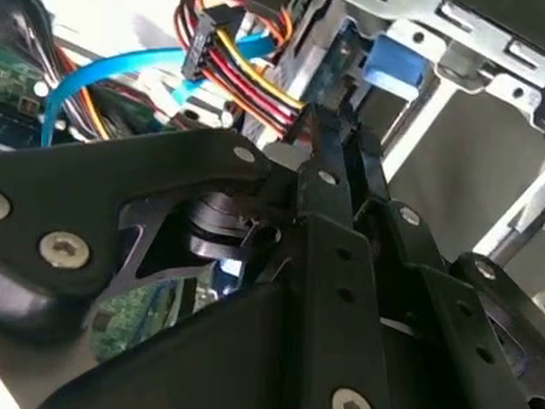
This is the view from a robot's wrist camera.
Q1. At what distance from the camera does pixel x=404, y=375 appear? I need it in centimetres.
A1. Around 8.3 centimetres

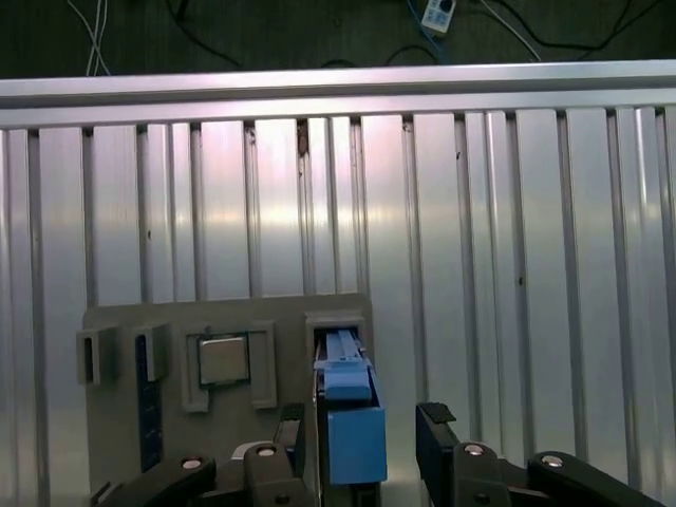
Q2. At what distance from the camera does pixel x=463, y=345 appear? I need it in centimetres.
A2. Around 31.3 centimetres

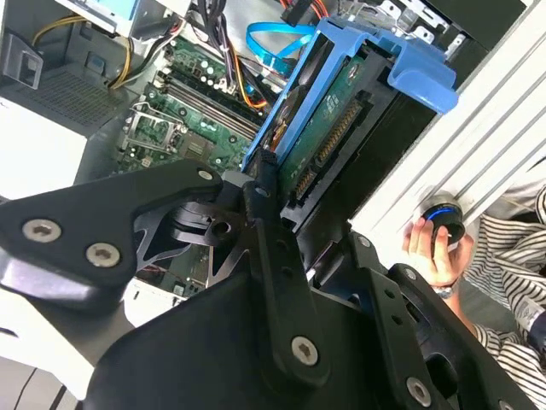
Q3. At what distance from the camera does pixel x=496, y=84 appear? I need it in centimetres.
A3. Around 44.3 centimetres

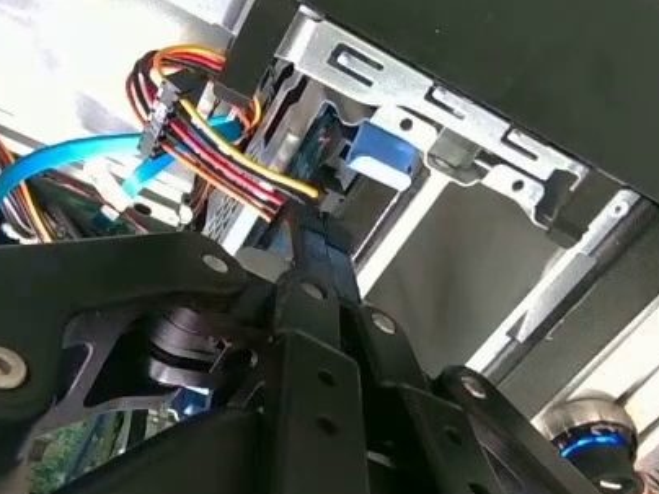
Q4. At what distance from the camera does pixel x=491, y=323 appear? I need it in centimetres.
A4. Around 20.1 centimetres

